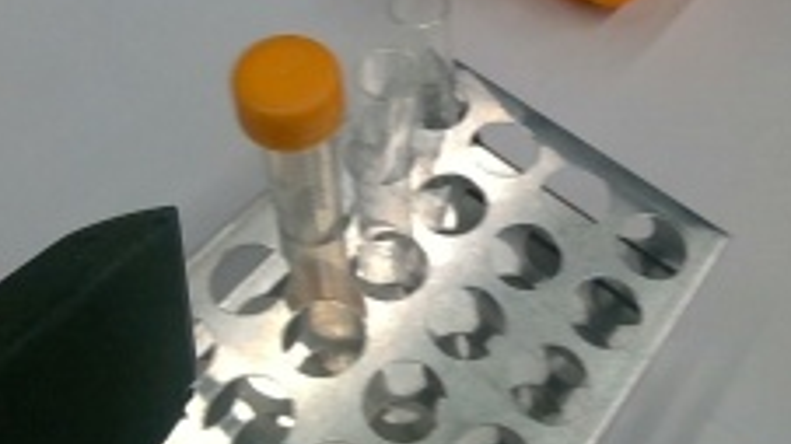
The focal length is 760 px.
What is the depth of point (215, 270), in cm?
17.8
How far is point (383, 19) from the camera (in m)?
0.325
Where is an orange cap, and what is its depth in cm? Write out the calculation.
Location: (285, 75)
Opposite edges: (279, 35), (298, 149)
Apparent span = sqrt((298 - 279)^2 + (149 - 35)^2) = 116 px
Physical span: about 2.2 cm
Distance from the camera = focal length * physical span / apparent span = 760 * 2.2 / 116 = 14.4 cm
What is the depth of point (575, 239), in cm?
19.3
